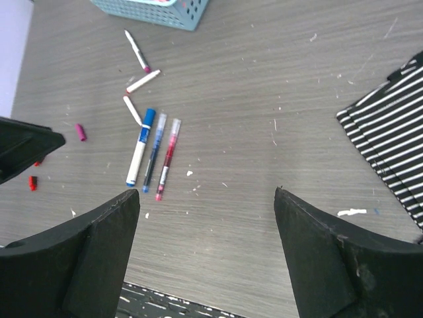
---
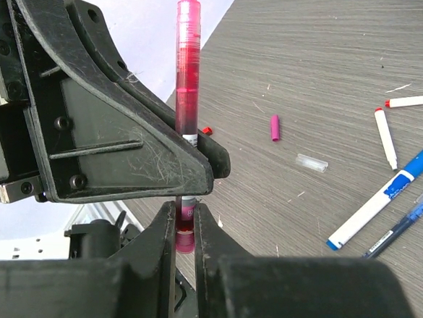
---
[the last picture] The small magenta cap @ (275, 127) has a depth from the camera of 42.9 cm.
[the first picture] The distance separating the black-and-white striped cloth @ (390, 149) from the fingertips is 26.5 cm.
